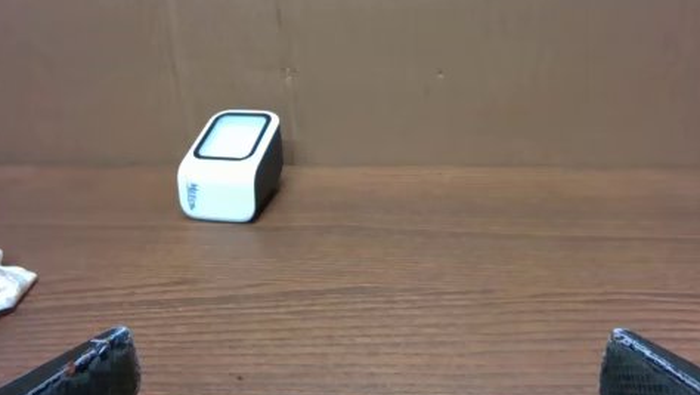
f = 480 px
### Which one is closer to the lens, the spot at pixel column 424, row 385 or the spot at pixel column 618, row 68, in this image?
The spot at pixel column 424, row 385.

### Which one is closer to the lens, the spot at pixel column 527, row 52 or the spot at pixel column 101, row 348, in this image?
The spot at pixel column 101, row 348.

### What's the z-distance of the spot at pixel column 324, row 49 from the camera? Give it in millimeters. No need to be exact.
Approx. 581 mm.

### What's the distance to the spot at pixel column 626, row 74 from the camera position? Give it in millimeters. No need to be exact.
Approx. 544 mm.

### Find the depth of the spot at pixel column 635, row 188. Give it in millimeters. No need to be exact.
Approx. 540 mm.

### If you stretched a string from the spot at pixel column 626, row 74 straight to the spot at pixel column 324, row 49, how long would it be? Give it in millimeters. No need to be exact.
Approx. 361 mm.

